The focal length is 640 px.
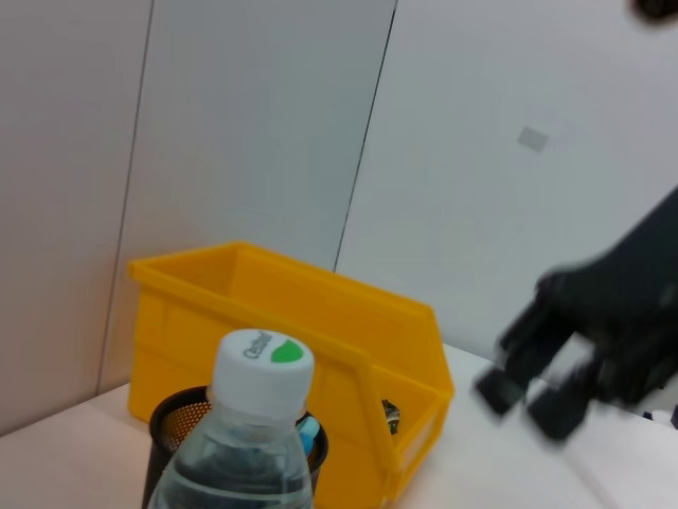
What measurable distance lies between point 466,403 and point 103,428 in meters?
0.356

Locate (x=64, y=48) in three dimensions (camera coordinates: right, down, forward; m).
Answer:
(-0.158, -0.124, 0.385)

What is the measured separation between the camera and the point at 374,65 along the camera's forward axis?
0.788 meters

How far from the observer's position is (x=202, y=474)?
0.213m

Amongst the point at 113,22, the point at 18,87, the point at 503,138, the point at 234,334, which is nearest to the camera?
the point at 234,334

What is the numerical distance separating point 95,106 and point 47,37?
0.056 meters

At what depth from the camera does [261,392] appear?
20.1cm

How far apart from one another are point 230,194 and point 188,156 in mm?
80

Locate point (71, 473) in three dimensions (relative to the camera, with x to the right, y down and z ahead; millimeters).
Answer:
(-165, 137, 413)

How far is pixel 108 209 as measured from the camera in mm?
458

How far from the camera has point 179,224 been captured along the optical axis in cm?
53.6

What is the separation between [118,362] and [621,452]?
1.548 ft

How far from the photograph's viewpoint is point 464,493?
49.5cm

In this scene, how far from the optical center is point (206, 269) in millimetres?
526

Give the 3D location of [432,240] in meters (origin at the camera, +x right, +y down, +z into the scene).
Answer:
(0.129, -0.022, 0.824)

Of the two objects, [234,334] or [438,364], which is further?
[438,364]

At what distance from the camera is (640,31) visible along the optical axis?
701mm

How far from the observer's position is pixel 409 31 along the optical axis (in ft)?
2.590

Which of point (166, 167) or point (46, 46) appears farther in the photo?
point (166, 167)

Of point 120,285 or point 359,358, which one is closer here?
point 359,358

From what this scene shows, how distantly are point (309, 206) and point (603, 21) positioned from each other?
0.380 m

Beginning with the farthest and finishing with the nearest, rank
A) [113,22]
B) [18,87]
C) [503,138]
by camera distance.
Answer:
[503,138] > [113,22] > [18,87]

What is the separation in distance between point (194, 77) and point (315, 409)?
0.267m
